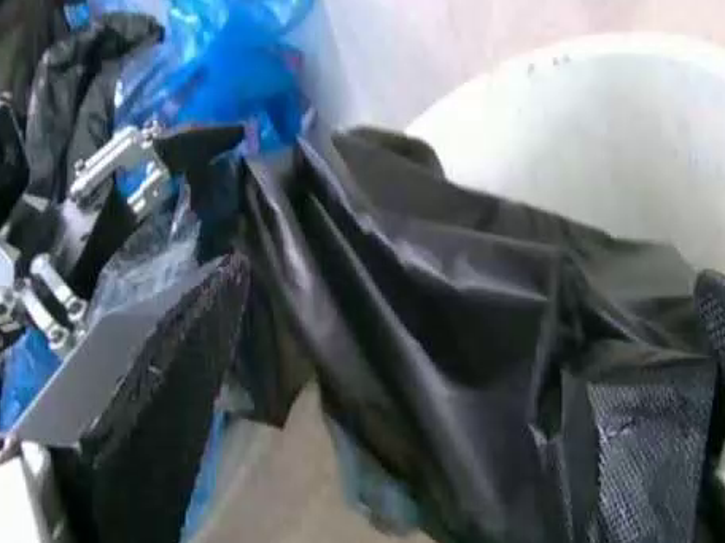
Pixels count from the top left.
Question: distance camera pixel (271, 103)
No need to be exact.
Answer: 29 inches

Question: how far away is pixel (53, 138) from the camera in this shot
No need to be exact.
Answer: 29 inches

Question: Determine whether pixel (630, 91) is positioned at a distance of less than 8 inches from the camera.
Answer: no

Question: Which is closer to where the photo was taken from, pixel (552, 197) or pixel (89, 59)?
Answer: pixel (552, 197)

